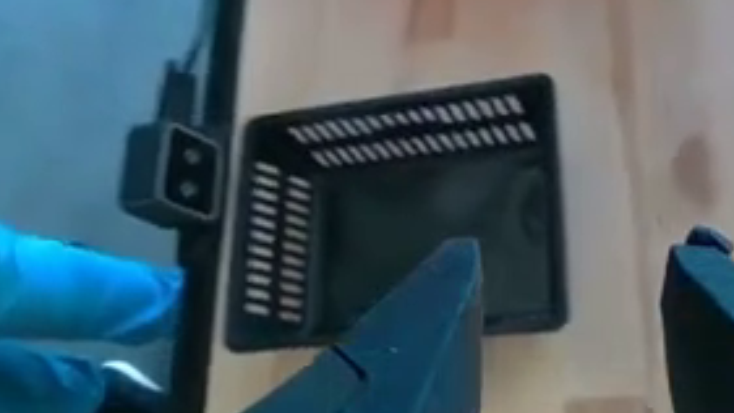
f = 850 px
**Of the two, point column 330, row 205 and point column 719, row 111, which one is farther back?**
Point column 330, row 205.

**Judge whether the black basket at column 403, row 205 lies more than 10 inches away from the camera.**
Yes.

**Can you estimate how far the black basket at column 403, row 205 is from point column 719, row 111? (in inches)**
Roughly 6.4 inches.

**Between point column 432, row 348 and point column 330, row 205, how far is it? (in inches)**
Roughly 14.9 inches.

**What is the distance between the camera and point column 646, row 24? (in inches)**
Roughly 16.1 inches.

